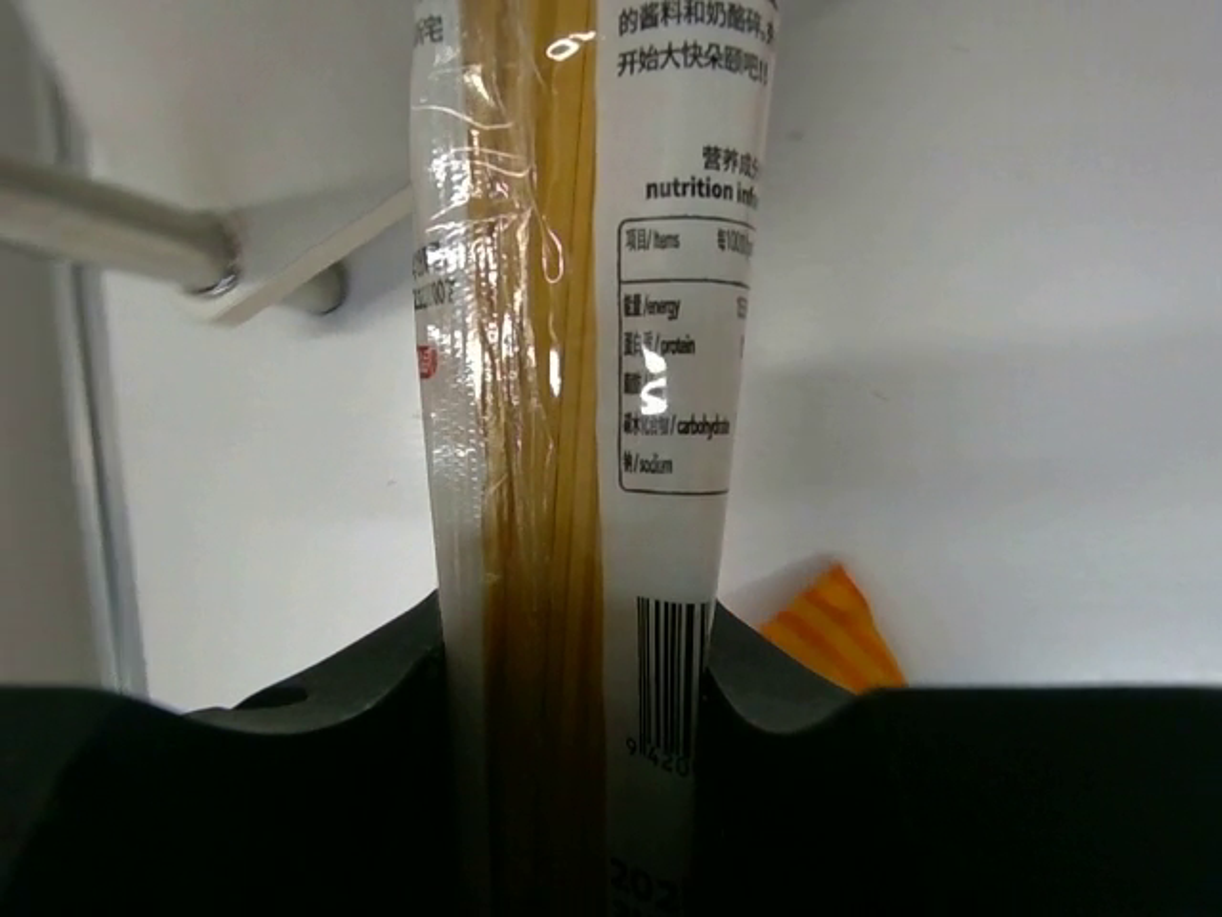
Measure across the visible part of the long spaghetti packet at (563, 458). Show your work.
Physical span ≈ 3.3 cm
Edges: (430, 458), (730, 458)
Apparent span = 730 − 430 = 300 px
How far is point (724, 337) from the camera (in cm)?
7.3
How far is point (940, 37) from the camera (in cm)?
26.7
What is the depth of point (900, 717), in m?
0.03
